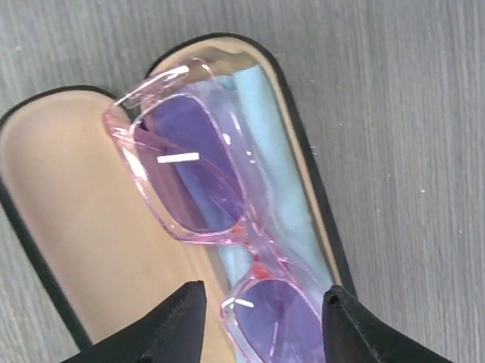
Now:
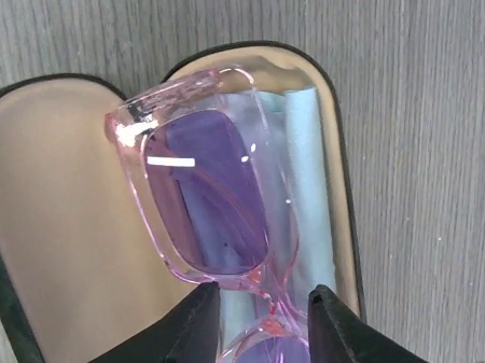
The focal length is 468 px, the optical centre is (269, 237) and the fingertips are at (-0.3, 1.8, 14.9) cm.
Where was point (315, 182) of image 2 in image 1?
[276, 147]
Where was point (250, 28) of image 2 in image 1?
[225, 24]
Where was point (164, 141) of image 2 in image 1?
[154, 129]
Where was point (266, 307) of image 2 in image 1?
[252, 256]
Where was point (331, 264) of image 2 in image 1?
[306, 215]
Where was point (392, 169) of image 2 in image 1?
[368, 132]
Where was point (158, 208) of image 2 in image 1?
[152, 183]
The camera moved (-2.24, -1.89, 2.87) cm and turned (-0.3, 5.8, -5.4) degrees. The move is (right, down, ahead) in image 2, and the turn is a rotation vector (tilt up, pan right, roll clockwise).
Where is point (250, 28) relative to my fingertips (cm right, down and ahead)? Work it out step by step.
Same point in image 1: (225, 24)
Lens distortion: small
Corrected for the turn = (225, 24) rotated by (0.3, -5.8, 5.4) degrees = (197, 13)
Disparity in x = 197 - 250 = -53 px
Pixels from centre = 197 - 269 = -72 px
Depth = (focal length * move right - pixels from centre * move ahead) / disparity = (468 * (-2.24) - (-72) * 2.87) / (-53) = (-1048.32 - (-206.64)) / (-53) = -841.68 / (-53) = 15.9 cm
Right of the camera = (x - centre x) * depth / focal length = (250 - 269) * 15.9 / 468 = -0.6 cm
Down from the camera = (y - centre y) * depth / focal length = (28 - 237) * 15.9 / 468 = -7.1 cm
From the fingertips = (right, down, depth) - fingertips = (-0.6, -7.1, 15.9) - (-0.3, 1.8, 14.9) = (-0.3, -8.9, 1.0) cm
Would closing now pinch that exact spot? no
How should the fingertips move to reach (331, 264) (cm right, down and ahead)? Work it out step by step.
Same point in image 1: (306, 215)
Lens distortion: small
Corrected for the turn = (306, 215) rotated by (0.3, -5.8, 5.4) degrees = (261, 214)
Disparity in x = 261 - 331 = -70 px
Pixels from centre = 261 - 269 = -8 px
Depth = (focal length * move right - pixels from centre * move ahead) / disparity = (468 * (-2.24) - (-8) * 2.87) / (-70) = (-1048.32 - (-22.96)) / (-70) = -1025.36 / (-70) = 14.6 cm
Right of the camera = (x - centre x) * depth / focal length = (331 - 269) * 14.6 / 468 = 1.9 cm
Down from the camera = (y - centre y) * depth / focal length = (264 - 237) * 14.6 / 468 = 0.8 cm
From the fingertips = (right, down, depth) - fingertips = (1.9, 0.8, 14.6) - (-0.3, 1.8, 14.9) = (2.2, -1.0, -0.3) cm
Would closing now pinch that exact spot? maybe
